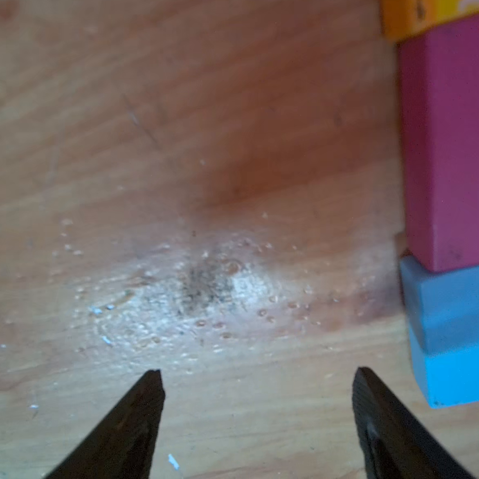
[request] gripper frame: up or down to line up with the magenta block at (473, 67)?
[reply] Up.
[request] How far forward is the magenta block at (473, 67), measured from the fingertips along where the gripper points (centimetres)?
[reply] About 1.4 cm.
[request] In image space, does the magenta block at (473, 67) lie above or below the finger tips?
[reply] Above.
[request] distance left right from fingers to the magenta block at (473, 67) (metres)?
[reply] 0.051 m to the right.
